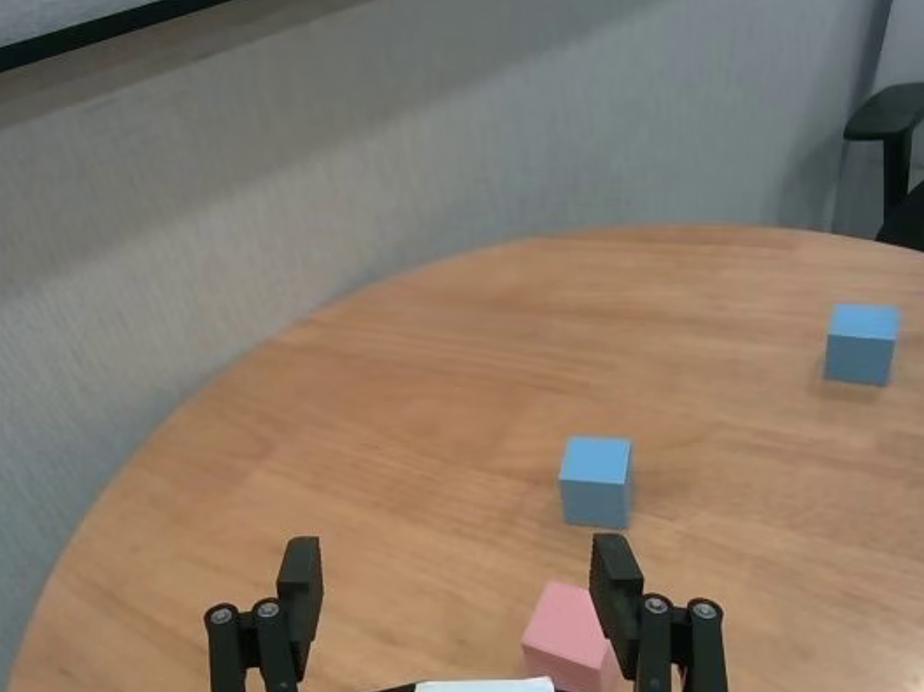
The blue block at (593, 480) is roughly 32 mm across.
From where the picture was taken, the pink block at (567, 647) is about 244 mm away.
From the viewpoint of this photo, the blue block at (593, 480) is 307 mm away.
Measured in 3D, the distance from the pink block at (567, 647) to the blue block at (593, 480) is 84 mm.
